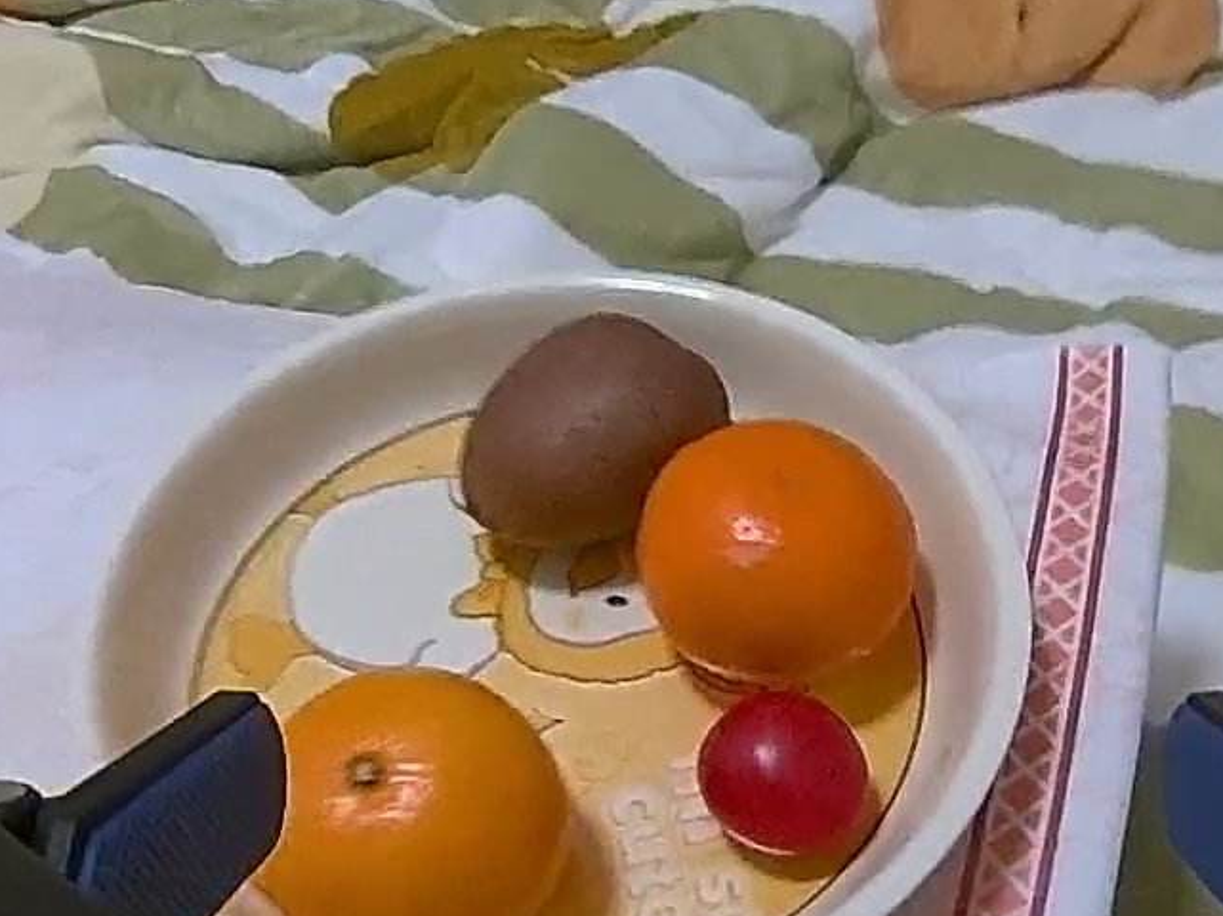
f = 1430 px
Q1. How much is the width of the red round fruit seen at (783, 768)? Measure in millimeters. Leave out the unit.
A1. 32

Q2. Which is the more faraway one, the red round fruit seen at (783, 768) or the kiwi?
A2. kiwi

